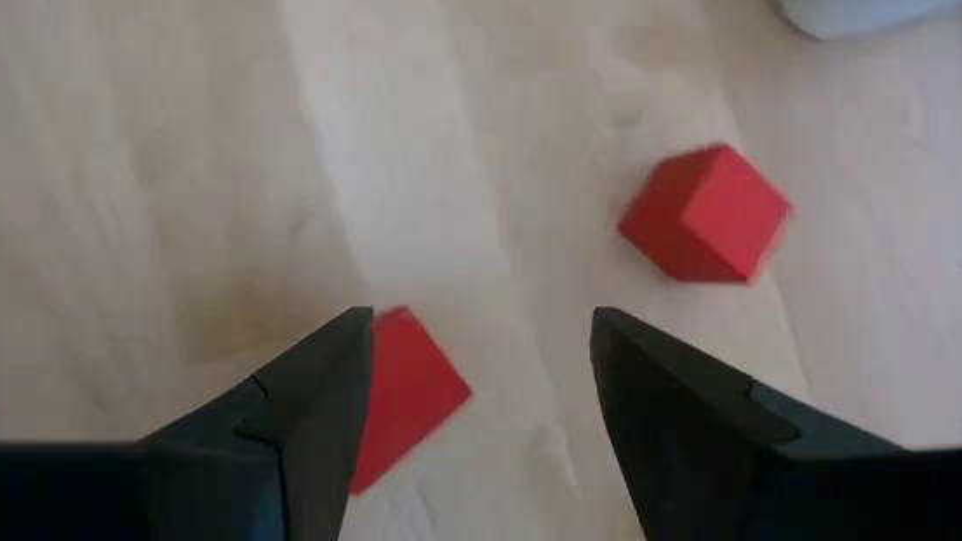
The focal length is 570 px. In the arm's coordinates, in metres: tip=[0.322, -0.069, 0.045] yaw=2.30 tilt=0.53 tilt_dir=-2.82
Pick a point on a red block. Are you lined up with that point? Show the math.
Red block: at (414, 383)
Spot straight below the gripper: (421, 318)
Offset right in the image ≈ -0.007 m
Offset up in the image ≈ -0.015 m
Image right, in the arm's axes = (cos(yaw), sin(yaw)) = (cos(2.30), sin(2.30)) = (-0.666, 0.746)
Image up, in the arm's axes = (-sin(yaw), cos(yaw)) = (-0.746, -0.666)
Move = offset right × image right + offset up × image up = -0.007 × (-0.666, 0.746) + (-0.015) × (-0.746, -0.666) = (0.016, 0.005) m
Goal = tip + move = (0.322, -0.069) + (0.016, 0.005) = (0.338, -0.064) m
Length of the move = √(0.016² + 0.005²) = 0.017 m
Lined up (within 0.02 m)? 0.017 < 0.02, so yes
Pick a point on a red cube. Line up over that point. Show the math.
Red cube: at (705, 214)
Spot straight below the gripper: (421, 318)
Offset right in the image ≈ 0.074 m
Offset up in the image ≈ 0.029 m
Image right, in the arm's axes = (cos(yaw), sin(yaw)) = (cos(2.30), sin(2.30)) = (-0.666, 0.746)
Image up, in the arm's axes = (-sin(yaw), cos(yaw)) = (-0.746, -0.666)
Move = offset right × image right + offset up × image up = 0.074 × (-0.666, 0.746) + 0.029 × (-0.746, -0.666) = (-0.071, 0.036) m
Goal = tip + move = (0.322, -0.069) + (-0.071, 0.036) = (0.251, -0.033) m
Length of the move = √((-0.071)² + 0.036²) = 0.080 m
Lined up before moving (within 0.02 m)? 0.080 ≥ 0.02, so no
